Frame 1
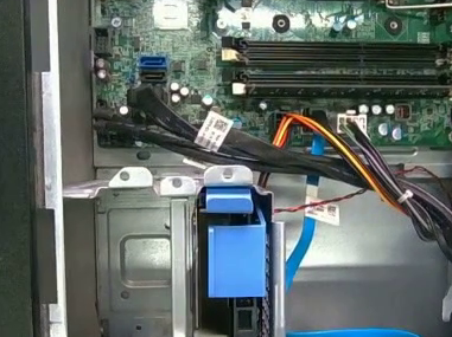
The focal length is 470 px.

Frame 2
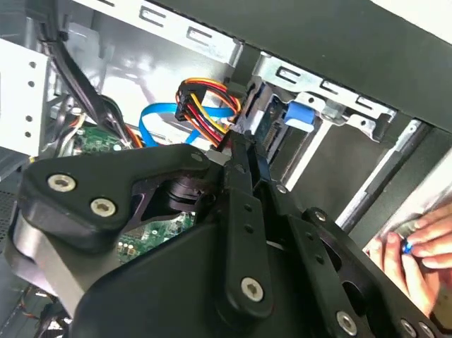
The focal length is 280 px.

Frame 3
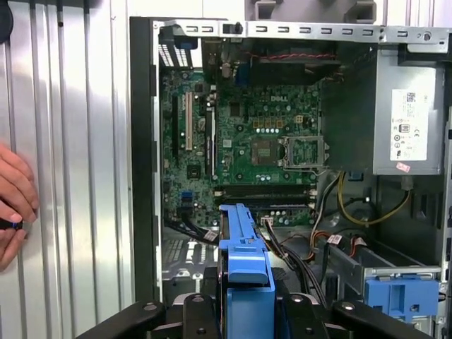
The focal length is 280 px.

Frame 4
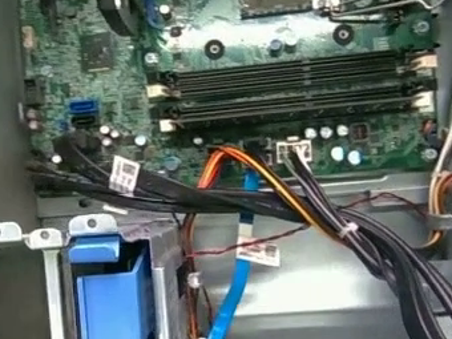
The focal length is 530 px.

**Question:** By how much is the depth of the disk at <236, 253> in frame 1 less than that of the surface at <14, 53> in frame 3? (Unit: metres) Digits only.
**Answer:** 0.261

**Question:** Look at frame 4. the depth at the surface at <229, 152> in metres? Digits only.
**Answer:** 0.289

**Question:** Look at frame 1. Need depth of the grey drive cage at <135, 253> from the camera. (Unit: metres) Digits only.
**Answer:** 0.319

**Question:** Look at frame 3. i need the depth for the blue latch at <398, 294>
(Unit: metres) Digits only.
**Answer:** 0.311

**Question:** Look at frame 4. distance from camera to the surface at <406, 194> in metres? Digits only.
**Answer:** 0.325

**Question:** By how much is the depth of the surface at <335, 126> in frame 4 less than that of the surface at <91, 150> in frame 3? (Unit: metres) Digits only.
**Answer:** 0.128

